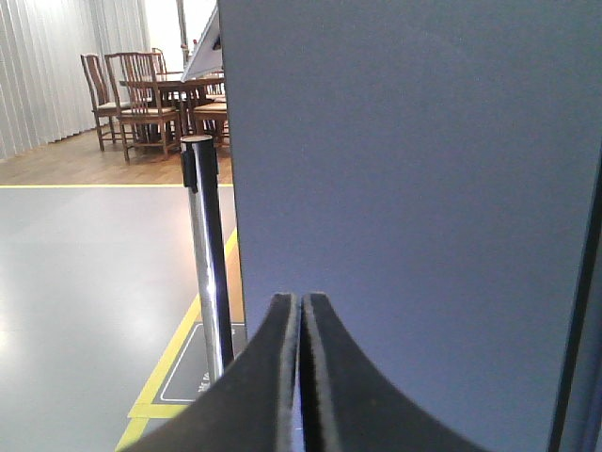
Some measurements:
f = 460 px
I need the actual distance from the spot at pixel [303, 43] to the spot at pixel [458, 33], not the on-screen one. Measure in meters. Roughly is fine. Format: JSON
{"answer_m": 0.15}

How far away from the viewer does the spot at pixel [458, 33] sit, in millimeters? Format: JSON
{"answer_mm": 443}

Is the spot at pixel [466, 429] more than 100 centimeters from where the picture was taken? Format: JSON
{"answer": false}

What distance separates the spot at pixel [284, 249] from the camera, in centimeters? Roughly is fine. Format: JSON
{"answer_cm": 54}

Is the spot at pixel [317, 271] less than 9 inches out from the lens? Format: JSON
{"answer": false}

